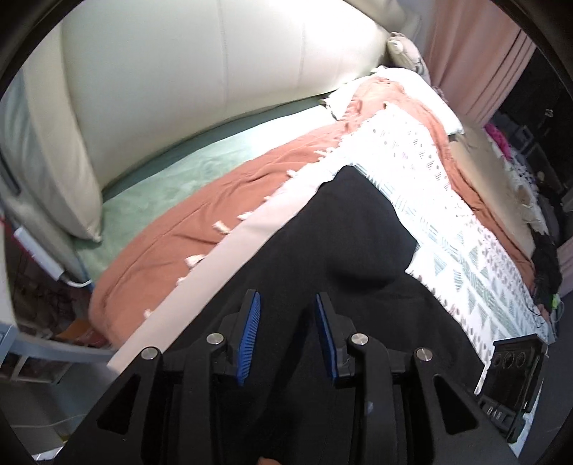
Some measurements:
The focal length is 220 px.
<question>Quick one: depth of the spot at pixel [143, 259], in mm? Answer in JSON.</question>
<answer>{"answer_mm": 257}</answer>
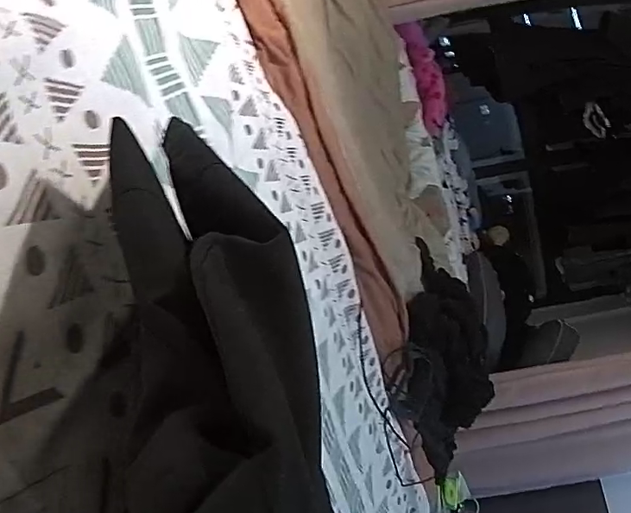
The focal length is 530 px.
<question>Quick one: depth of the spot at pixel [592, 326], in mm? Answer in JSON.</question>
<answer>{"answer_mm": 2523}</answer>
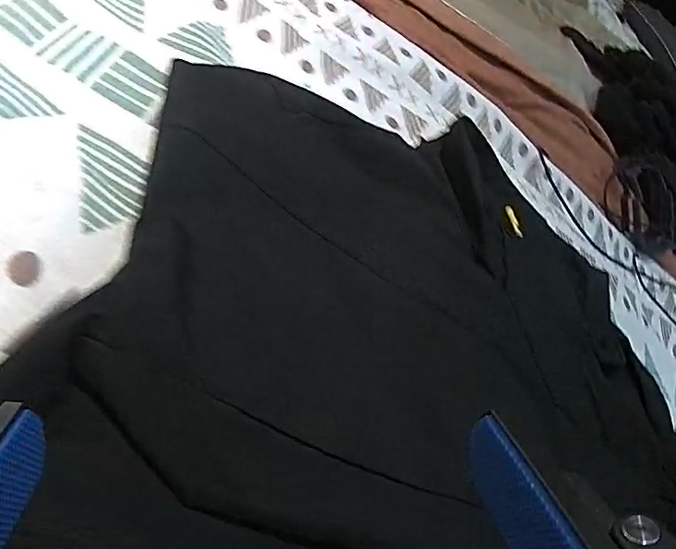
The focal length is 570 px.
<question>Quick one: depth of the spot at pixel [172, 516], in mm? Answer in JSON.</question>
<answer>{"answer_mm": 184}</answer>
